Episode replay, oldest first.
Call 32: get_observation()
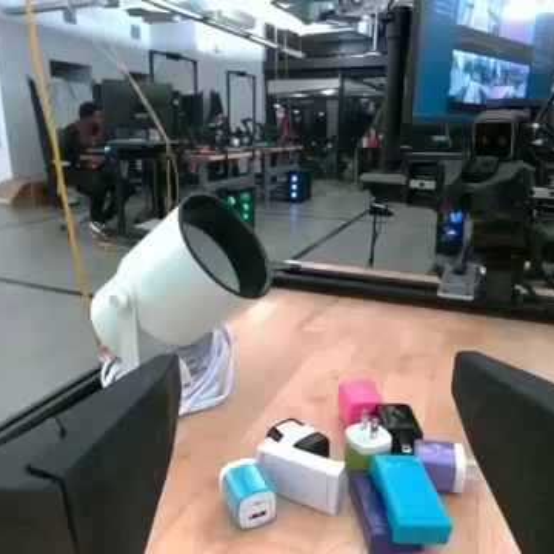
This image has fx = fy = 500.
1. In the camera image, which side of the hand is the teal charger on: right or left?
right
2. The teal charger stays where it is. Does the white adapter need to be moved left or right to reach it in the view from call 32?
right
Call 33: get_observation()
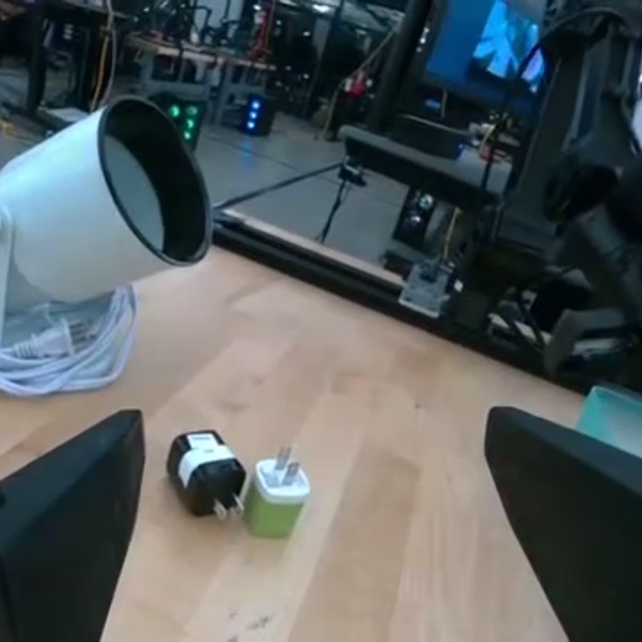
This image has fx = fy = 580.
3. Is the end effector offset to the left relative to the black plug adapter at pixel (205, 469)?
no
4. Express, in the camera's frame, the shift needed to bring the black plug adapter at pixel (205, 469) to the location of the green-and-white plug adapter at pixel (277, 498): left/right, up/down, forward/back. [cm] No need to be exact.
right: 4cm / down: 1cm / back: 0cm
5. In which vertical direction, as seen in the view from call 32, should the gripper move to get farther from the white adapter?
up
